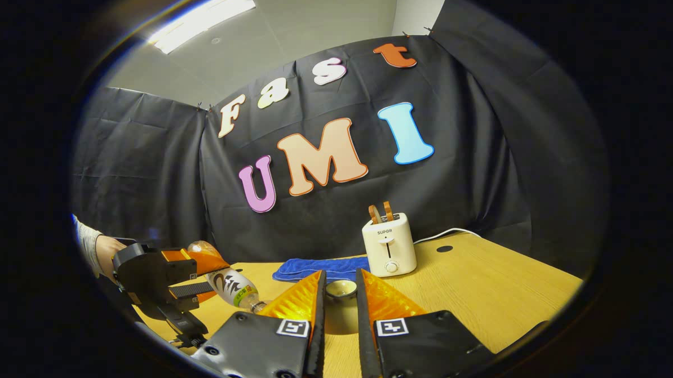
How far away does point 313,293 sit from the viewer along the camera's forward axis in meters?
0.101

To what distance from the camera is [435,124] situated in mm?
634

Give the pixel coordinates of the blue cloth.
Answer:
[319,267]

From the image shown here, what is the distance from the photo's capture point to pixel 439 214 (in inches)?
23.85

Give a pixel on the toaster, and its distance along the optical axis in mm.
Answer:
(388, 249), 411 mm

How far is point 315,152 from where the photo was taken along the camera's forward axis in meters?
0.823

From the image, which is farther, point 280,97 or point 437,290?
point 280,97

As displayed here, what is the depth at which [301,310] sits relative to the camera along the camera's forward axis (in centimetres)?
7.7

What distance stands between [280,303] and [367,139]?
782 millimetres

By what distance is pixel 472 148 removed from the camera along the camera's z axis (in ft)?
1.798

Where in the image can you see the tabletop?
(488,290)

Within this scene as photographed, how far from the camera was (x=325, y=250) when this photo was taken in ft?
2.562

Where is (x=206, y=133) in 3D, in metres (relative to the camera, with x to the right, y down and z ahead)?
(-1.078, -0.530, 1.159)

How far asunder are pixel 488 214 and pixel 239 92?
193.3cm

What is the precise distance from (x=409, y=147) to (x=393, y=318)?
726mm

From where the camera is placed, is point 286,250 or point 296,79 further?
point 296,79

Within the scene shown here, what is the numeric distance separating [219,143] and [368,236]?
124.9 centimetres

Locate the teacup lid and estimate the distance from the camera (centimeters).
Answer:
[341, 288], 12.3 centimeters

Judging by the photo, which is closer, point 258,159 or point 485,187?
point 485,187

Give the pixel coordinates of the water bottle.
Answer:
[233, 287]

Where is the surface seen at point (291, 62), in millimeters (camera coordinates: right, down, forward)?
(-376, -1163, 1106)

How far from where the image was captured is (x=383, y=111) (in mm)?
760
